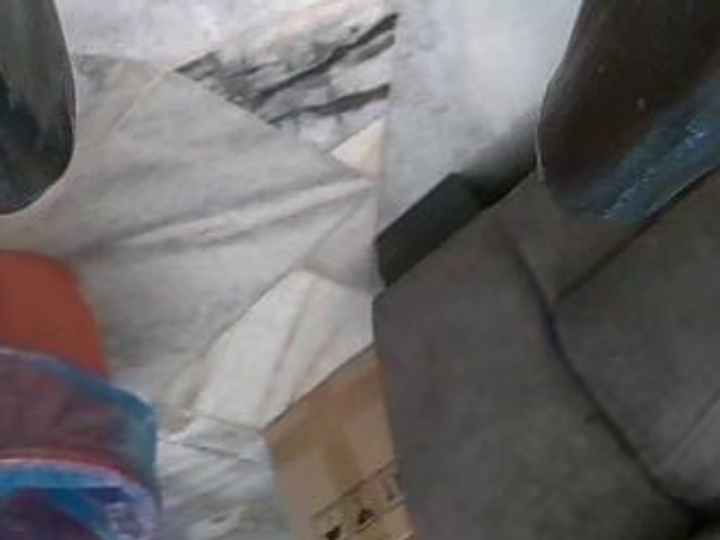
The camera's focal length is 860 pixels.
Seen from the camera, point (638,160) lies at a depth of 0.086 m.
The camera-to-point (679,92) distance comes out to 0.076 m.
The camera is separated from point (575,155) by 0.099 m.
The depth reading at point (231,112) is 0.804 m.
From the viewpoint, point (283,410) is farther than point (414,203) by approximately 0.248 m.
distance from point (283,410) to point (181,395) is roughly 0.163 m
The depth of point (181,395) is 1.122 m.
